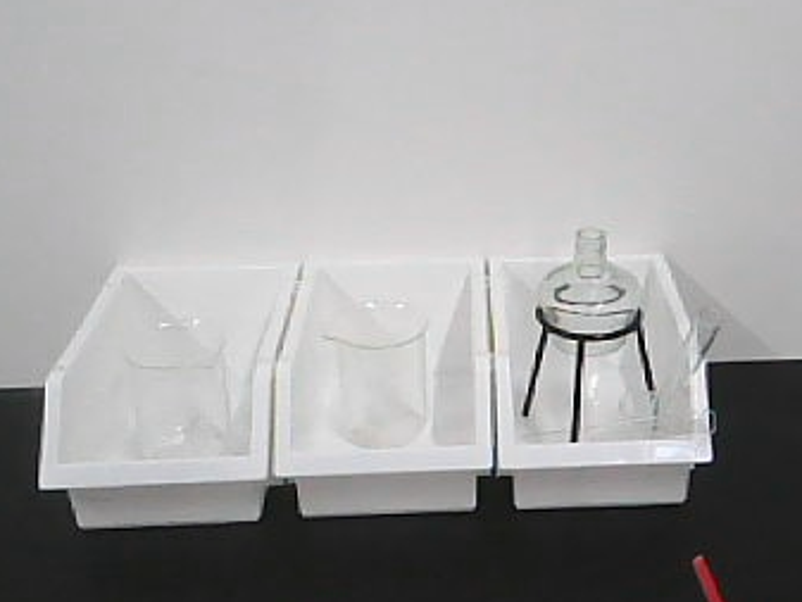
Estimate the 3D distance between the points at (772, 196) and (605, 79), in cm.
17.9
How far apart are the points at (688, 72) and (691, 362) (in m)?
0.26
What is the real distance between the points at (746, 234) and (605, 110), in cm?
17.0
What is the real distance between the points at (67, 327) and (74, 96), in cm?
20.9
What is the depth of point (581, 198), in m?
1.00
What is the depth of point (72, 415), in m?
0.84
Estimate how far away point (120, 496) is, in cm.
83.7
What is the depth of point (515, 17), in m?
0.94
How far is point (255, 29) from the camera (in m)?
0.93
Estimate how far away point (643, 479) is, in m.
0.86
